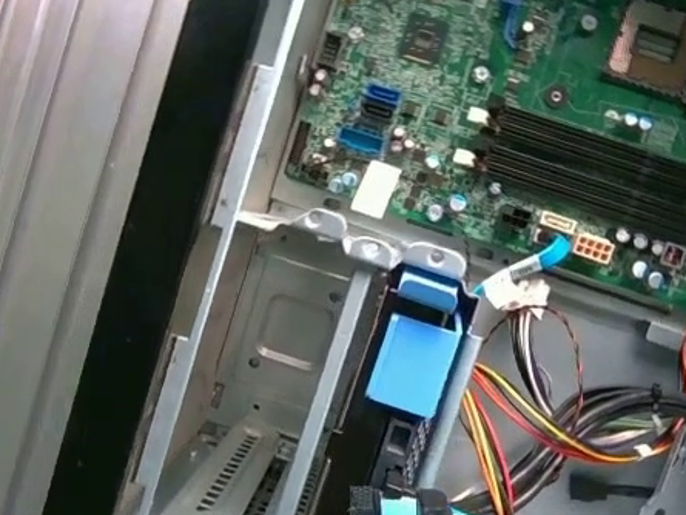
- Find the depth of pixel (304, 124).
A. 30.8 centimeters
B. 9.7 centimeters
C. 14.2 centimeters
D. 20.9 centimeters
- A
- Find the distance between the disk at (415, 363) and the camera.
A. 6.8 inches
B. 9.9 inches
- A
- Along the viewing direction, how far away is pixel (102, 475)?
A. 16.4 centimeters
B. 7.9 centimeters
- A
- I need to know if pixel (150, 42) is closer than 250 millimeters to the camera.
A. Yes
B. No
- B
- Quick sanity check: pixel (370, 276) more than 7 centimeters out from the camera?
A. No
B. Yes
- B
